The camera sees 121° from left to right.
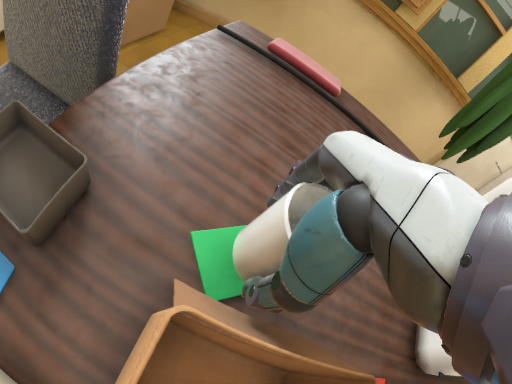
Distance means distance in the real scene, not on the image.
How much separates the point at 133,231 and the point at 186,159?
119 mm

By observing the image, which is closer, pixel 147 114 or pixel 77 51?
pixel 147 114

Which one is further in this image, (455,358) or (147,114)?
(147,114)

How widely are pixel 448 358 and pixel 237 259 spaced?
1.260ft

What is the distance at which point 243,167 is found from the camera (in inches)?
13.55

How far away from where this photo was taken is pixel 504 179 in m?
1.86

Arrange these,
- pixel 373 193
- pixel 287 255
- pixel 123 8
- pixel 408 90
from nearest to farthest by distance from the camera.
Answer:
pixel 373 193, pixel 287 255, pixel 123 8, pixel 408 90

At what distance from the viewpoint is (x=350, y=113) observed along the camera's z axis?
60.0 centimetres

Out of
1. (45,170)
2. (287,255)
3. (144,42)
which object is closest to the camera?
(287,255)

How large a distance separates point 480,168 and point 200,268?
3360 millimetres

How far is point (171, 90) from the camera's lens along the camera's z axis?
0.35 metres

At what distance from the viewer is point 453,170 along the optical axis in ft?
7.43

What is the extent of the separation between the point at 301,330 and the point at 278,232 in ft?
0.58

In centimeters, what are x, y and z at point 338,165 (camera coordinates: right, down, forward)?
(4.2, -1.4, 11.9)

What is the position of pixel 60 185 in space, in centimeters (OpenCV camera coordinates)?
(-21.3, -0.7, 20.5)

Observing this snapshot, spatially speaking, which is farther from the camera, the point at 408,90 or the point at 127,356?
the point at 408,90

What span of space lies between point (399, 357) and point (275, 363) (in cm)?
29.3

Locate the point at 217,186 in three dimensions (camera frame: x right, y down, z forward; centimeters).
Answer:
(-4.9, -0.7, 30.8)

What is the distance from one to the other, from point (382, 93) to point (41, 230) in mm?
2691

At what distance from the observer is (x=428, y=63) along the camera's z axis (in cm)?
163.3

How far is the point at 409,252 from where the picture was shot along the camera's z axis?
0.06 m

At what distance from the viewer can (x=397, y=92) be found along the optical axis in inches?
80.88

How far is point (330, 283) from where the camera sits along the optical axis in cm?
10.1
